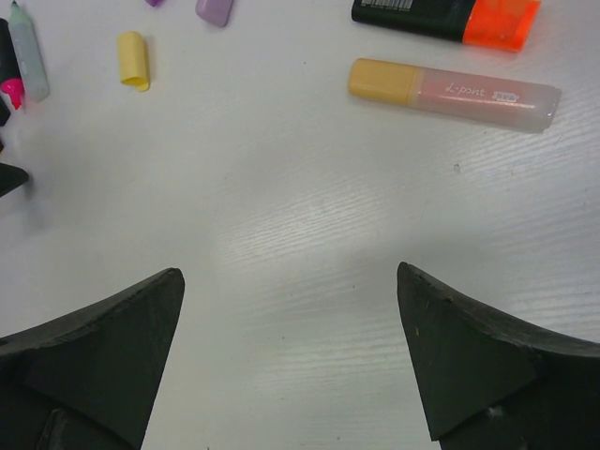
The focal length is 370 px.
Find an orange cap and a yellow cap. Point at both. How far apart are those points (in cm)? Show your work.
Orange cap: at (499, 23), depth ≈ 20.0 cm
Yellow cap: at (376, 80), depth ≈ 22.5 cm
Difference in the image plane ≈ 6.6 cm
Depth difference = 22.5 - 20.0 = 2.5 cm
Straight-line distance = √(difference in the image plane² + depth difference²) = √(6.6² + 2.5²) = 7.1 cm
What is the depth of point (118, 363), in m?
0.10
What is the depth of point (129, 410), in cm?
10.4
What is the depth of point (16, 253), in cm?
39.3
